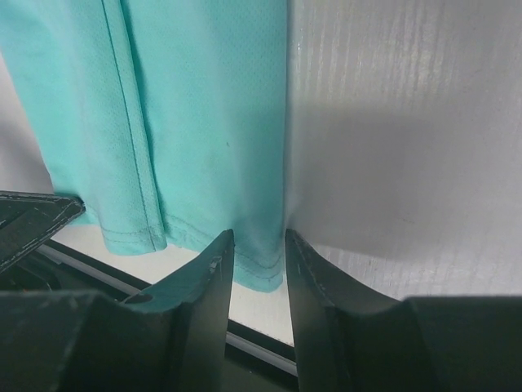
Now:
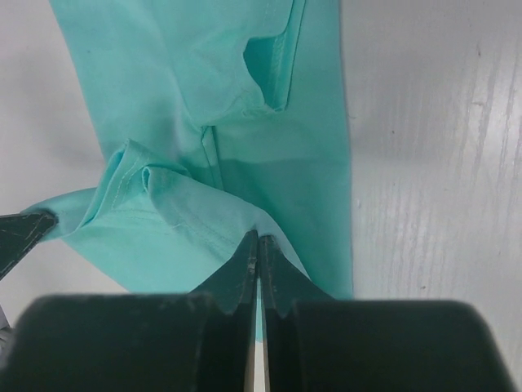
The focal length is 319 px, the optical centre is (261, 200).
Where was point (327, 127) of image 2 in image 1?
out of view
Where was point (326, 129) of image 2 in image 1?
out of view
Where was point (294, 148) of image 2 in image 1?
out of view
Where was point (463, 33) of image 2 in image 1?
out of view
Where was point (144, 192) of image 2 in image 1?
out of view
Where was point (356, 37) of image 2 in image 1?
out of view
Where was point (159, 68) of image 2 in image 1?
out of view
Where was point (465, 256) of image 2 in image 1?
out of view
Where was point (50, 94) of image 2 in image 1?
out of view
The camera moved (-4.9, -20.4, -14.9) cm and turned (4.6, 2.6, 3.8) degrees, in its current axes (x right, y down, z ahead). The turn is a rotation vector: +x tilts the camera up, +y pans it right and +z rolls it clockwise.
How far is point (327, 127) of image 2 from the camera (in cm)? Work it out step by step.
Match in image 1: out of view, so can't triangulate
Estimated depth ~ 18.5 cm
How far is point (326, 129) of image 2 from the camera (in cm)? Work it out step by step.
Match in image 1: out of view, so can't triangulate
Estimated depth ~ 18.5 cm
